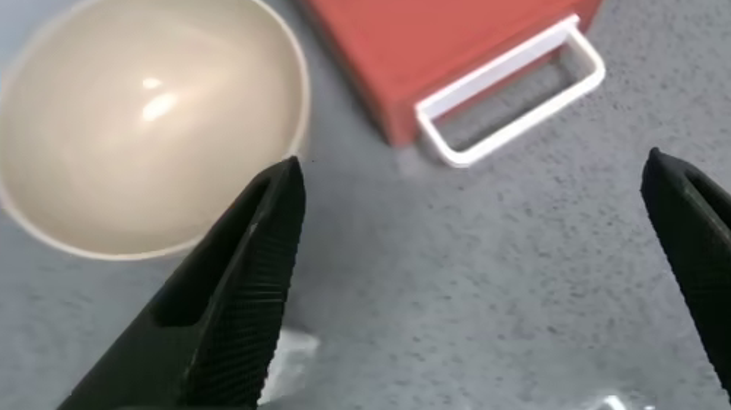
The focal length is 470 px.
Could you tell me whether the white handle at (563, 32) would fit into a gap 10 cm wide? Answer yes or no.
Yes.

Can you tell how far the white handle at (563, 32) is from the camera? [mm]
Looks like 371 mm.

